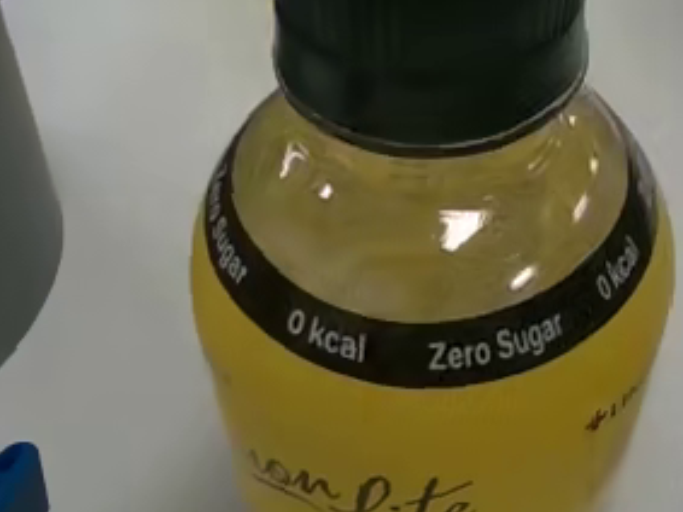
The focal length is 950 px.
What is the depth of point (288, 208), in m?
0.103
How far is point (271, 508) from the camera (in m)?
0.134
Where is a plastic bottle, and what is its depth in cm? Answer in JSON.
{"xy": [428, 312], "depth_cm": 9.8}
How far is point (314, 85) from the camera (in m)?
0.091
